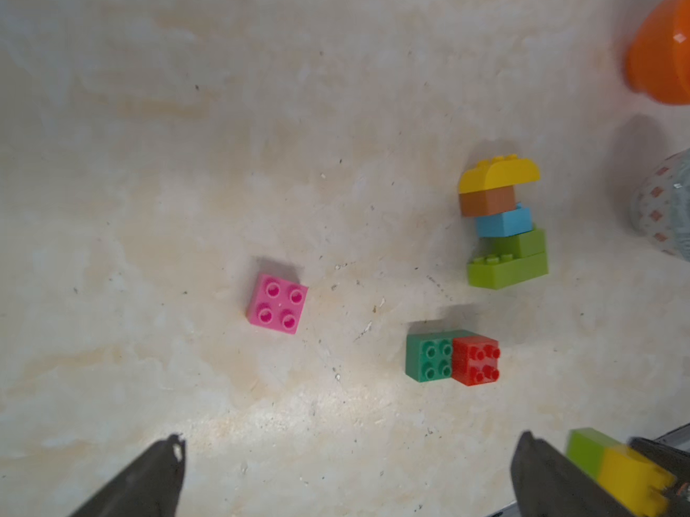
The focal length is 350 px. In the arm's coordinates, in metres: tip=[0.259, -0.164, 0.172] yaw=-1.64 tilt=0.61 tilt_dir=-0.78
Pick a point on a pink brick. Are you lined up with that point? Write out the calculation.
Pink brick: pixel (276, 301)
Spot straight below the gripper: (242, 325)
Error right in the image: about 0.019 m
Error up in the image: about 0.017 m
Image right, in the arm's axes = (cos(yaw), sin(yaw)) = (cos(-1.64), sin(-1.64)) = (-0.069, -0.998)
Image up, in the arm's axes = (-sin(yaw), cos(yaw)) = (0.998, -0.069)
Move = error right * image right + error up * image up = 0.019 * (-0.069, -0.998) + 0.017 * (0.998, -0.069) = (0.016, -0.020) m
Target = tip + move = (0.259, -0.164) + (0.016, -0.020) = (0.275, -0.184) m
Distance to move = sqrt(0.016^2 + (-0.020)^2) = 0.026 m
Lined up (within 0.02 m)? 0.026 >= 0.02, so no
